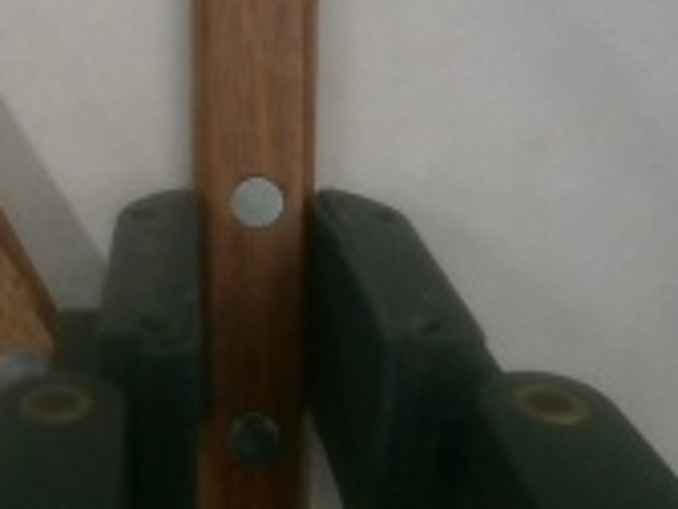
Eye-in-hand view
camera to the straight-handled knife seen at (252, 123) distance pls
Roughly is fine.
9 cm.
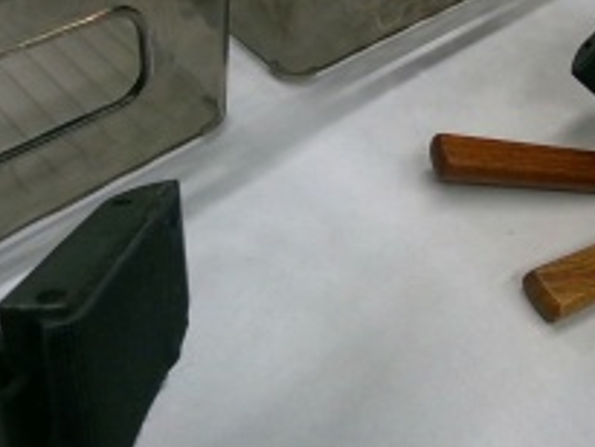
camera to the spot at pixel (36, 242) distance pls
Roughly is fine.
19 cm.
